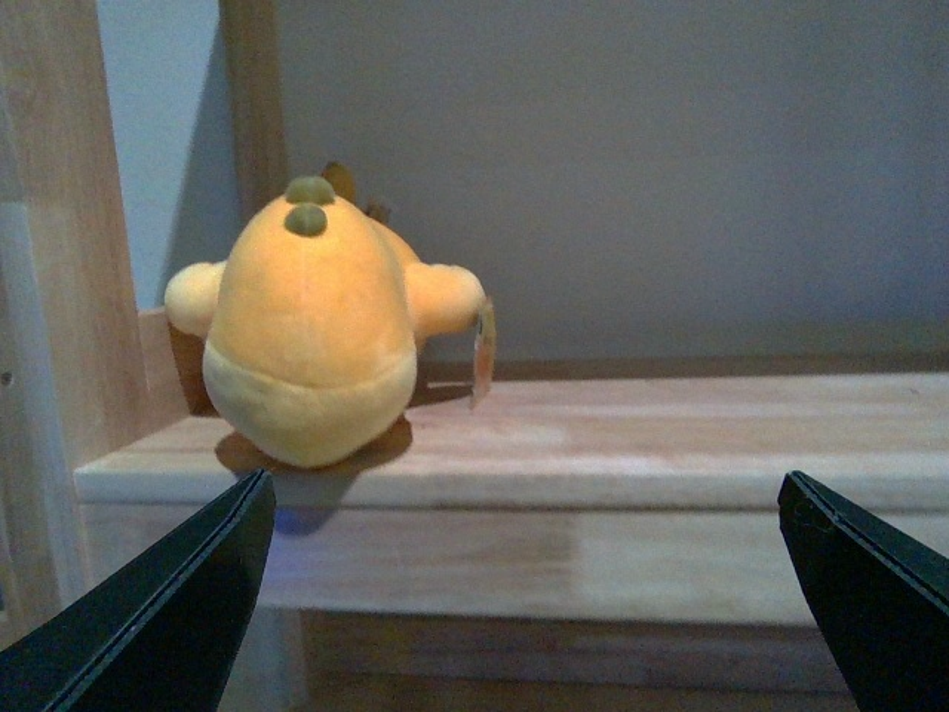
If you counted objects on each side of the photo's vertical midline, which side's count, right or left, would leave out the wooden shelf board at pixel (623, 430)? left
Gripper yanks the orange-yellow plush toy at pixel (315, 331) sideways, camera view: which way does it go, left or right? right
